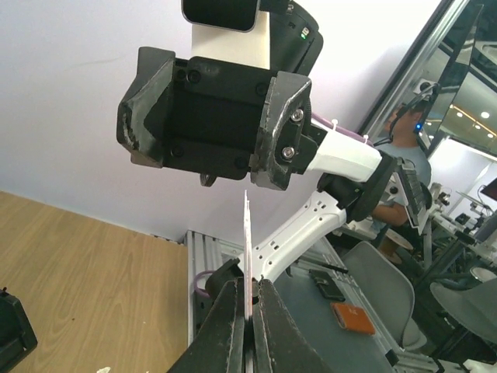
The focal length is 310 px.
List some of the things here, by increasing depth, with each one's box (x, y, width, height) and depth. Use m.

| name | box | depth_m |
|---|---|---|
| orange notebook | [331, 302, 44, 33] | 0.768 |
| black wallet | [309, 270, 37, 32] | 0.844 |
| gray plastic chair | [342, 242, 85, 108] | 0.943 |
| gray plastic chair | [430, 278, 67, 65] | 1.403 |

